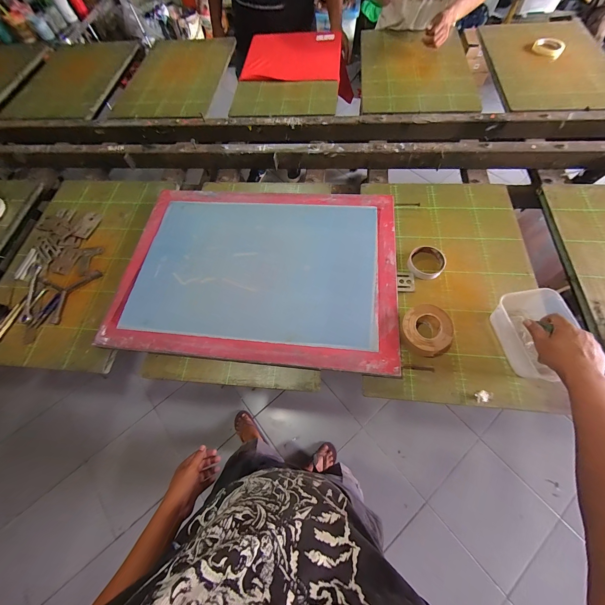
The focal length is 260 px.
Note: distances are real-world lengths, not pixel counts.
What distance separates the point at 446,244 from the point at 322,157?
44.3cm

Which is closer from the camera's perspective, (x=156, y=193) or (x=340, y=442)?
(x=156, y=193)

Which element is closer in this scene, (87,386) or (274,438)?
(274,438)

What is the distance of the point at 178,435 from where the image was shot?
1.383 meters

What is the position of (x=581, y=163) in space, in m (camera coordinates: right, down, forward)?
(0.772, -0.384, 0.709)

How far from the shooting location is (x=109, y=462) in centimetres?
132.9

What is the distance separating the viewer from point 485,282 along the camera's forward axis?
0.608 m

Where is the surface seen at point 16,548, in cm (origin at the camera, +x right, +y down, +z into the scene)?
(-131.9, 113.6, 118.2)

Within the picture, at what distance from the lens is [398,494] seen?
1206 mm

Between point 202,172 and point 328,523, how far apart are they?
1022 millimetres

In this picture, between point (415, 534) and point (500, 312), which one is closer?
point (500, 312)

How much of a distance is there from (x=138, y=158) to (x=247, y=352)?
2.554ft

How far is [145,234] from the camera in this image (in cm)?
68.9

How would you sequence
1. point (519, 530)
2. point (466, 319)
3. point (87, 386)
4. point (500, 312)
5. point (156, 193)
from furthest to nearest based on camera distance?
point (87, 386) → point (519, 530) → point (156, 193) → point (466, 319) → point (500, 312)

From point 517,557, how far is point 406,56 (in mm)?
2028

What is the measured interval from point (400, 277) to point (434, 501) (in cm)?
118.6

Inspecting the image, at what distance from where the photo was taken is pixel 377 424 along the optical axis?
1.306 m

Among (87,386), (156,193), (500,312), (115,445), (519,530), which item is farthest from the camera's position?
(87,386)

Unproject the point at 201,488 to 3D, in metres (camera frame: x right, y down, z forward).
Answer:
(-0.213, 0.394, 0.543)

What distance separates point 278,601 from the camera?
21.8 cm

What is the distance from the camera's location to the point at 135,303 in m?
0.618

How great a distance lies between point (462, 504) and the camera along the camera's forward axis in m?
1.182

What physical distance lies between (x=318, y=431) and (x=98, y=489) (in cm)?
115.2
